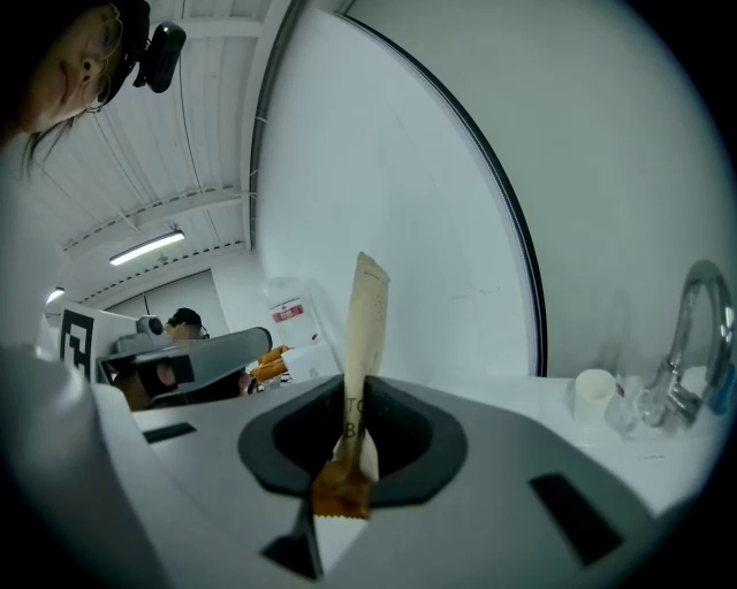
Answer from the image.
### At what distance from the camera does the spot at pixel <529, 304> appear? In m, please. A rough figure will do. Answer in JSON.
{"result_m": 0.26}

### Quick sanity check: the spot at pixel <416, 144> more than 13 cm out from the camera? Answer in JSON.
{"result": true}

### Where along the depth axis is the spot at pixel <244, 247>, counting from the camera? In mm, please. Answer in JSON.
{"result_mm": 3004}

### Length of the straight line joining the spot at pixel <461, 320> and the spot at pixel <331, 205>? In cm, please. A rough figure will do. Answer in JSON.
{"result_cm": 60}

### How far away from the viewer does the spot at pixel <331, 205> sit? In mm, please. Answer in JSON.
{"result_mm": 635}

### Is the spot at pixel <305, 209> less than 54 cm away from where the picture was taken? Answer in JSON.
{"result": false}

